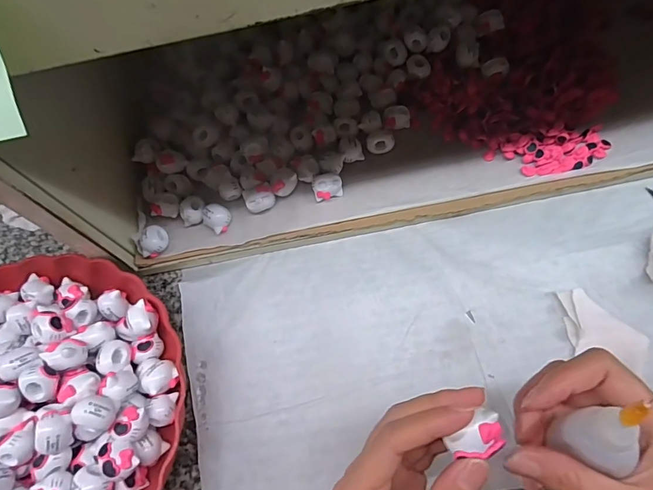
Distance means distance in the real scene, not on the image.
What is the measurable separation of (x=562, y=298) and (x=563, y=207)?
0.288ft

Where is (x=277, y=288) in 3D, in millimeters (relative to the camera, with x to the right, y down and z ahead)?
(-41, 37, 348)

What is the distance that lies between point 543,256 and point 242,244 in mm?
252

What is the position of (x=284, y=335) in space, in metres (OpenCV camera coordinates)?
(-0.034, 0.074, 0.331)

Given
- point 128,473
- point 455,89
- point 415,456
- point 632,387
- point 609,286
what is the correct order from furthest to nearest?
1. point 455,89
2. point 609,286
3. point 128,473
4. point 415,456
5. point 632,387

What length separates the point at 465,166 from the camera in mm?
362

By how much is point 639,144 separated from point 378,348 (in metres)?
0.29

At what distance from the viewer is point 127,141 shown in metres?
0.37

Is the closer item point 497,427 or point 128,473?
point 497,427

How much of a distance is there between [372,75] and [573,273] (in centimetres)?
26.4

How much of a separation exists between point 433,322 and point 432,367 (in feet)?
0.11

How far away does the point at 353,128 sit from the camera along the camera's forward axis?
1.260 ft

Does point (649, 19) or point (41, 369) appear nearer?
point (41, 369)

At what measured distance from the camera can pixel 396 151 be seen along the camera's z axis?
1.260 feet

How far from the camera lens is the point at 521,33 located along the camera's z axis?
1.260 ft

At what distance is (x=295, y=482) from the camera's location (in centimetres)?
28.5

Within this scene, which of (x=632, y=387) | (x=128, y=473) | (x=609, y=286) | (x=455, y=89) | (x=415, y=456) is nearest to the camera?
(x=632, y=387)

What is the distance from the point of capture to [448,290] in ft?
1.06

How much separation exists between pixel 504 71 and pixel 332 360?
0.31 metres

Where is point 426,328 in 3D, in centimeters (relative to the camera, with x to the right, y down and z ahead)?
(7.9, 6.5, 31.4)

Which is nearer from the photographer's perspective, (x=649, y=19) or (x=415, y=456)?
(x=415, y=456)

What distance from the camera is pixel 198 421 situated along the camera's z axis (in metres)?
0.31

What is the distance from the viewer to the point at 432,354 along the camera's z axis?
306 mm
